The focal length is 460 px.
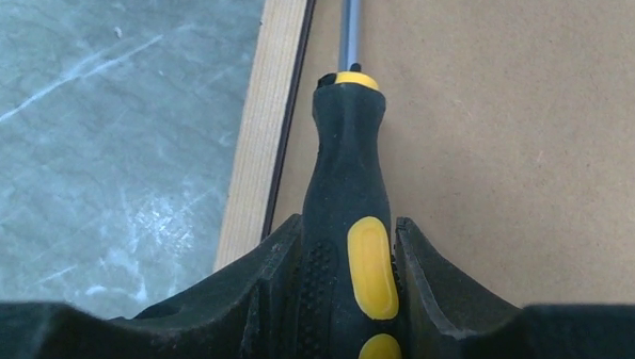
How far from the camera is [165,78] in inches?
7.42

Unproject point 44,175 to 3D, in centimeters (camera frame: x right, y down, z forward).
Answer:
(-10.8, -0.2, 19.6)

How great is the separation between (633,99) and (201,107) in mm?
163

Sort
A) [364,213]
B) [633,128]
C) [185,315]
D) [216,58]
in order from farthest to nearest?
[216,58]
[633,128]
[364,213]
[185,315]

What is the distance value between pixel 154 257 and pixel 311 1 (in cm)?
11.5

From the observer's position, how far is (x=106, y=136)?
192mm

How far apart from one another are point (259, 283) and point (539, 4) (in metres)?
0.14

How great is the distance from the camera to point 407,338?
0.09 meters

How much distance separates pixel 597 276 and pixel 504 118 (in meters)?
0.07

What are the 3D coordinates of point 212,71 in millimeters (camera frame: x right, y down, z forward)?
(-40, -42, 186)

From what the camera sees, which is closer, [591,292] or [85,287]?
[591,292]

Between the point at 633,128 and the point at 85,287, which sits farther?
the point at 85,287

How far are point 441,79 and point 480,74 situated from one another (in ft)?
0.05

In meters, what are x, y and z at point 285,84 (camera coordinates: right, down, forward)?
(-0.011, -0.033, 0.163)

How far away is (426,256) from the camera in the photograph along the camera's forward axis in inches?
4.11

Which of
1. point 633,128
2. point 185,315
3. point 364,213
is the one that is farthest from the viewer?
point 633,128

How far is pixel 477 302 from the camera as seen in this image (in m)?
0.08

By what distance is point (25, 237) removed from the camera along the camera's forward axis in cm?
19.7

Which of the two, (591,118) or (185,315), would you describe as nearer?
(185,315)

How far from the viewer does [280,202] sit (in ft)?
0.57

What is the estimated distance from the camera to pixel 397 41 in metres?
0.17

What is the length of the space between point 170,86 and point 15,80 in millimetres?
63

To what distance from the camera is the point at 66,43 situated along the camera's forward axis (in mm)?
194
